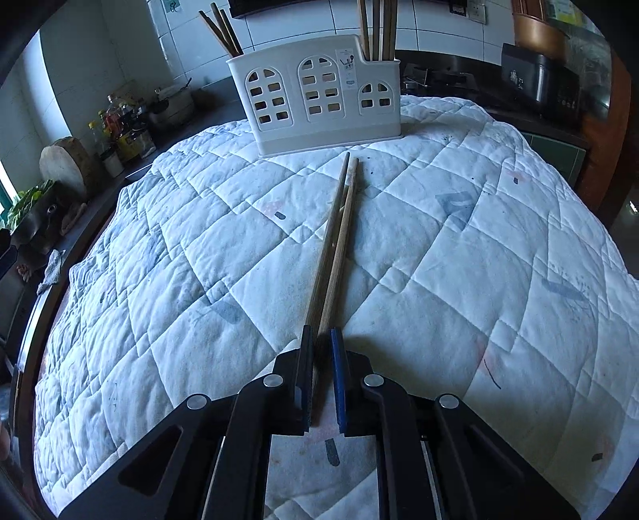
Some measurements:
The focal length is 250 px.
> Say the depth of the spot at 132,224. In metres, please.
The spot at 132,224 sits about 0.279 metres away.
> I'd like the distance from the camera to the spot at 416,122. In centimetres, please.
30.3 centimetres, roughly.
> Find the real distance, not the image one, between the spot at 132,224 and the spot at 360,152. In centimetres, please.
Looks like 32.7 centimetres.
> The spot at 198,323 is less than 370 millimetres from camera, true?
Yes.
